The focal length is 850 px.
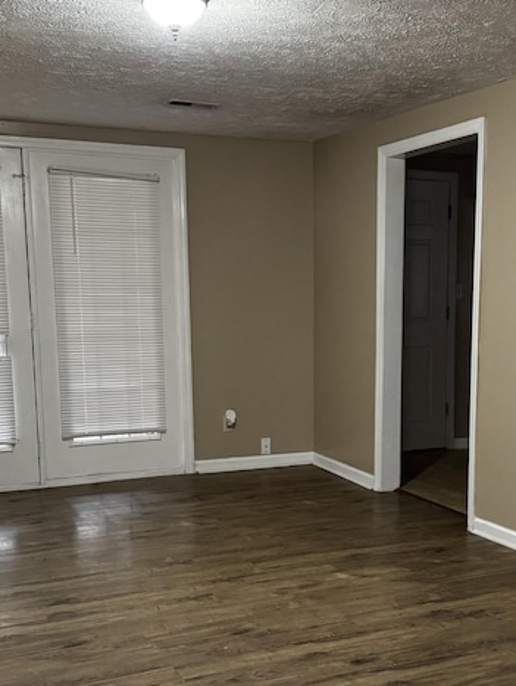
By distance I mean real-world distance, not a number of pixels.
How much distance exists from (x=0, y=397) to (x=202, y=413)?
136 cm

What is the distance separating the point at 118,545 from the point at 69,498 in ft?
3.67

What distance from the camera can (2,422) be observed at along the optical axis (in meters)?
5.54

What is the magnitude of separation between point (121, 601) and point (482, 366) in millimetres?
2234

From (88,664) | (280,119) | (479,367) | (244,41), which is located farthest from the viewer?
(280,119)

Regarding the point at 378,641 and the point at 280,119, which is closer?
the point at 378,641

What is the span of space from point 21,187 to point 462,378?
362 centimetres

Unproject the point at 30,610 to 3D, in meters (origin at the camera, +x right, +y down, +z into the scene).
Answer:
(-0.95, 1.11, 3.48)

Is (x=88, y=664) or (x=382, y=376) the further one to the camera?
(x=382, y=376)

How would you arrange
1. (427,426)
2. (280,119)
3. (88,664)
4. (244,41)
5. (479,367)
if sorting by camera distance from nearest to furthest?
(88,664) → (244,41) → (479,367) → (280,119) → (427,426)

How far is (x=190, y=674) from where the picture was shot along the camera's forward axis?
9.33 feet

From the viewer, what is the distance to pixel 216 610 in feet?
11.3

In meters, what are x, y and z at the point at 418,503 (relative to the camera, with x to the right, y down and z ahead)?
(0.99, 0.99, 5.15)

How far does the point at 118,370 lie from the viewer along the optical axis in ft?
19.1

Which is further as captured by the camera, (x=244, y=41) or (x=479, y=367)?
(x=479, y=367)

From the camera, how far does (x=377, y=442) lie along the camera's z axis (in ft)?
18.0

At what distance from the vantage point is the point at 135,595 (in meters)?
3.62

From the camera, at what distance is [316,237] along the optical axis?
20.5 ft

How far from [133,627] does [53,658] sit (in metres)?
0.36

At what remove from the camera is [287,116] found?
209 inches

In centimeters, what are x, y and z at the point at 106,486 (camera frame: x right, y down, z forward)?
(-101, 97, 567)

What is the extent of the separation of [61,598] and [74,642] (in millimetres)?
497

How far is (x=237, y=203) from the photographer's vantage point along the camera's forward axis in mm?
6067
